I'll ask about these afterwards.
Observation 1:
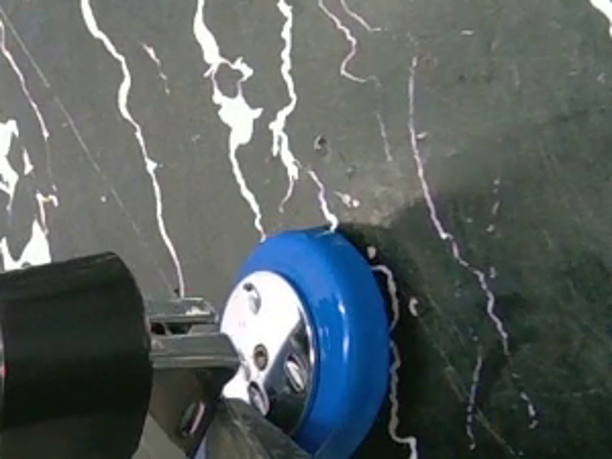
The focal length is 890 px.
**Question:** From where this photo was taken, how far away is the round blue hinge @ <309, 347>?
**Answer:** around 135 mm

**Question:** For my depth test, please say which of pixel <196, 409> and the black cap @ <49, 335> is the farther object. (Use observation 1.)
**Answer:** pixel <196, 409>

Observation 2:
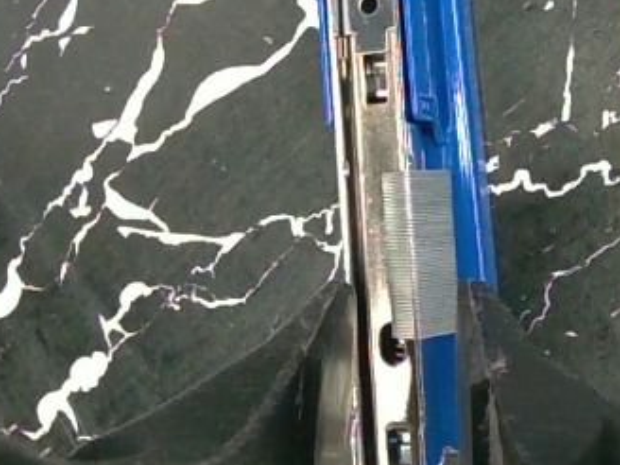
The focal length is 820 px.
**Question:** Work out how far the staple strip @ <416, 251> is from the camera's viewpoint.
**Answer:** around 161 mm

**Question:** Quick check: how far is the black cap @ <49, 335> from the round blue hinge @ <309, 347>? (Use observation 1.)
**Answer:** around 39 mm

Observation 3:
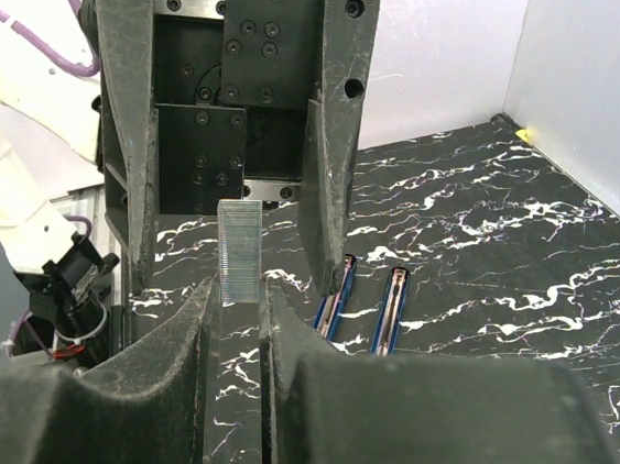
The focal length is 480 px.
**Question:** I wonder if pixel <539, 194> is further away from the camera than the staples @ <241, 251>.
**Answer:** yes

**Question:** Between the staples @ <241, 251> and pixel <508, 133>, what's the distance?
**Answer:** around 866 mm

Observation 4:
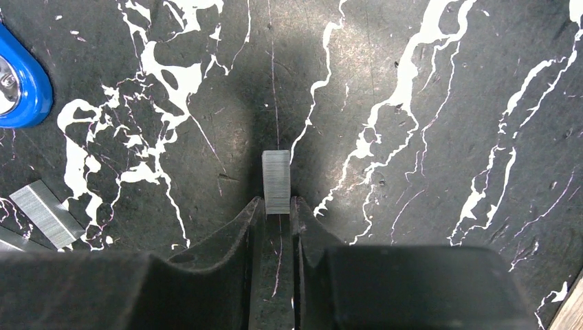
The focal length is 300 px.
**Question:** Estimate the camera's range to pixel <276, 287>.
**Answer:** around 170 mm

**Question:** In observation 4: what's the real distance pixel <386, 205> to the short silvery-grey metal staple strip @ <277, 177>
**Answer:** around 58 mm

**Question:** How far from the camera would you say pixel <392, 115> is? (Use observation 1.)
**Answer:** around 139 mm

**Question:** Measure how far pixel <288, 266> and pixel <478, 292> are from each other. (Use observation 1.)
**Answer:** around 28 mm

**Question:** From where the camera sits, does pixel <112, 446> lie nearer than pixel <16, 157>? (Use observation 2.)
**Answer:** yes

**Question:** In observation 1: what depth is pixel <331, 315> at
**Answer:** around 136 mm

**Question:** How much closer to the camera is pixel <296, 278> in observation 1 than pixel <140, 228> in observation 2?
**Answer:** 88 mm

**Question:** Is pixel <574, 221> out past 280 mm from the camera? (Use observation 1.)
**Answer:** no

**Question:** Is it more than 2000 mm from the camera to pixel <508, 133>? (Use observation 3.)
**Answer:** no

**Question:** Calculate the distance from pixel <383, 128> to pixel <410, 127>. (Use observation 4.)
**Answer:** around 13 mm

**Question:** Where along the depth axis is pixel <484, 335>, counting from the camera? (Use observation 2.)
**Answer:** around 109 mm

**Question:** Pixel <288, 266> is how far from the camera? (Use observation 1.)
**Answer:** around 141 mm

